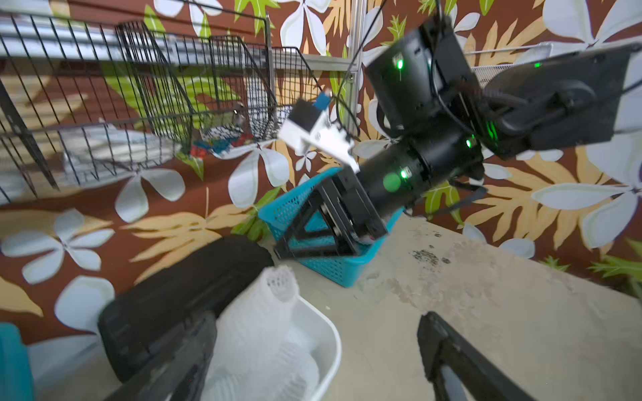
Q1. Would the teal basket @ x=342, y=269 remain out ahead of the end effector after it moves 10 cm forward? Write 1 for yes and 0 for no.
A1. 1

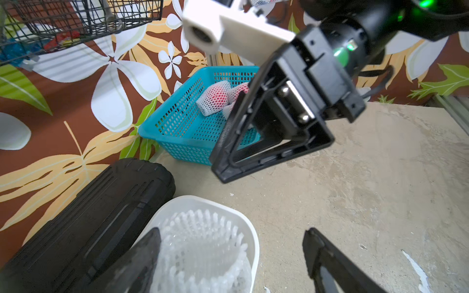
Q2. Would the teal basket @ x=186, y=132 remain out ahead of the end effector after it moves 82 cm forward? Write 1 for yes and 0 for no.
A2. 0

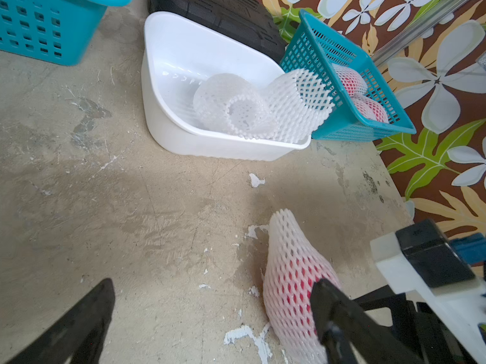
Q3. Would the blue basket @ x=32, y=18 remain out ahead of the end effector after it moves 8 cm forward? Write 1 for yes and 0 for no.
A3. 1

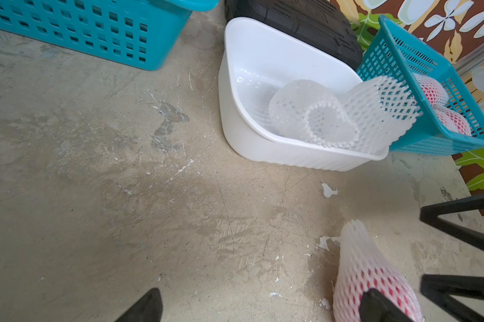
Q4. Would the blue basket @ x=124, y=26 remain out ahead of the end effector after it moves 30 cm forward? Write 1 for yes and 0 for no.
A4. 0

